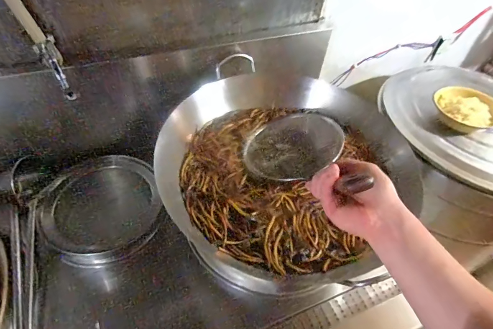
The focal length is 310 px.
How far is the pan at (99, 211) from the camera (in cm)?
83.3
